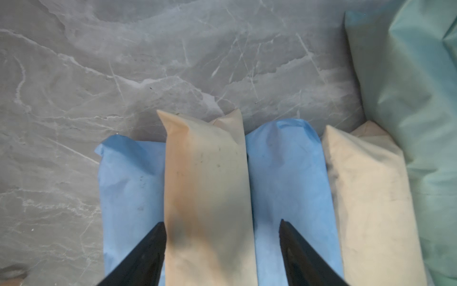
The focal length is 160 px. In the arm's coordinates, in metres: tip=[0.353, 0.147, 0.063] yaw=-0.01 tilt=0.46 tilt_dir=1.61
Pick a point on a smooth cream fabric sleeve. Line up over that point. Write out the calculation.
Smooth cream fabric sleeve: at (210, 252)
Going straight down, the gripper lands at: (225, 232)
Gap right in the image ≈ -0.009 m
Gap up in the image ≈ -0.010 m
Image right, in the arm's axes = (cos(yaw), sin(yaw)) = (cos(-0.01), sin(-0.01)) = (1.000, -0.010)
Image up, in the arm's axes = (-sin(yaw), cos(yaw)) = (0.010, 1.000)
Move = gap right × image right + gap up × image up = -0.009 × (1.000, -0.010) + (-0.010) × (0.010, 1.000) = (-0.009, -0.010) m
Target = tip + move = (0.353, 0.147) + (-0.009, -0.010) = (0.344, 0.137) m
Length of the move = √((-0.009)² + (-0.010)²) = 0.013 m
Already lined up (within 0.02 m)? 0.013 < 0.02, so yes
